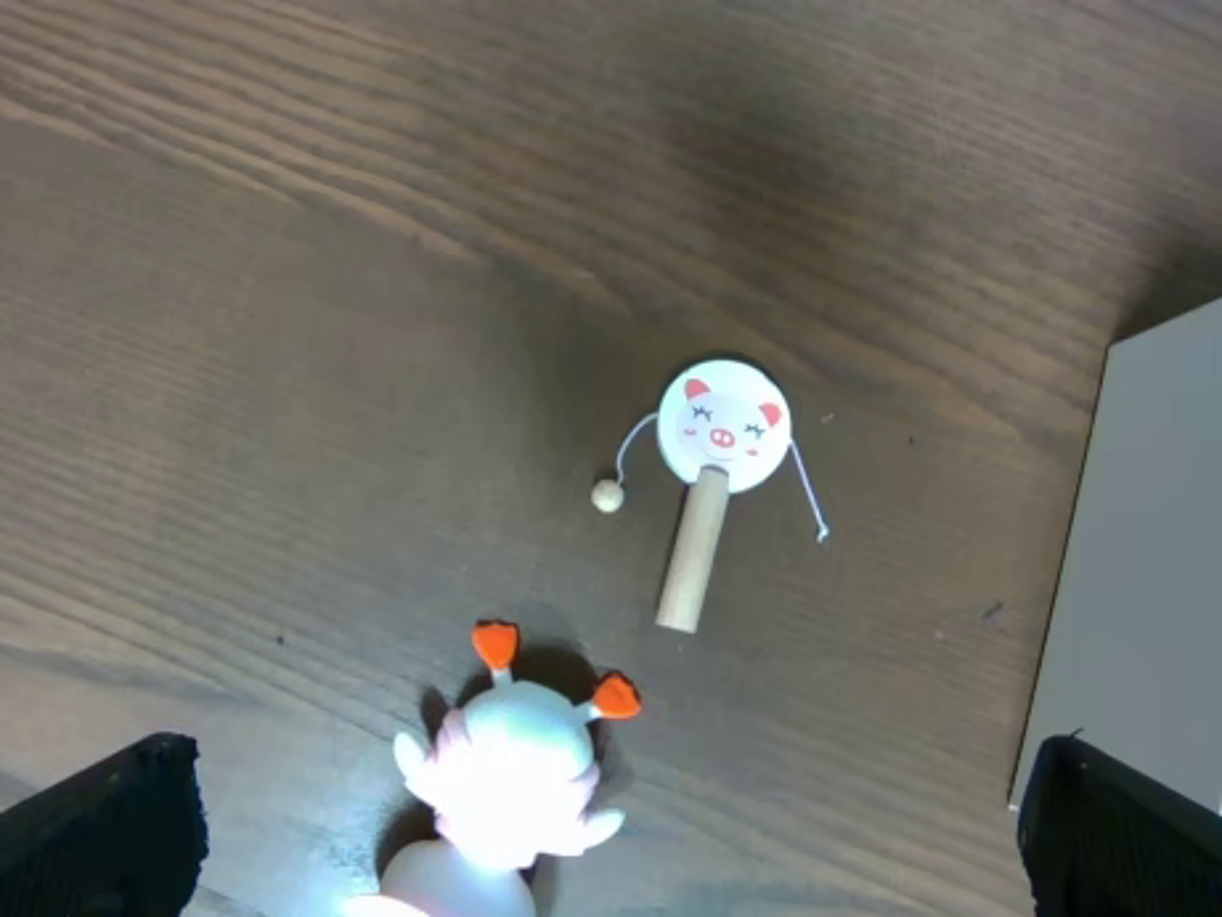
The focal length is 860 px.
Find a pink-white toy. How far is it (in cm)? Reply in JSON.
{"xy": [507, 769], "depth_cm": 26.8}
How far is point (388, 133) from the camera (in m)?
0.340
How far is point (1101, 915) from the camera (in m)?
0.077
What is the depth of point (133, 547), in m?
0.314
